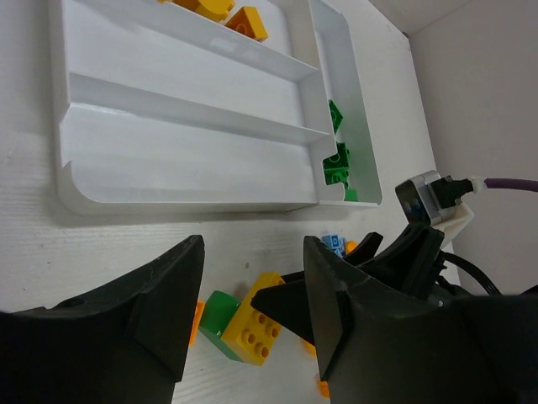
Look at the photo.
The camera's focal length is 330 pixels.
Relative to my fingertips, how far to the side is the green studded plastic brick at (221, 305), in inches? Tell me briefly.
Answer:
Around 1.2 inches to the left.
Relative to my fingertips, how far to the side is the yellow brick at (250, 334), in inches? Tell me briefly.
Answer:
Around 0.3 inches to the left.
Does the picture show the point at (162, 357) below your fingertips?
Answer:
Yes.
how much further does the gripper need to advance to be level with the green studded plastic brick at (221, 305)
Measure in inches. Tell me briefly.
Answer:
Estimated 0.7 inches.
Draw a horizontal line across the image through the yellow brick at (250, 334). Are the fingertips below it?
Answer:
No.
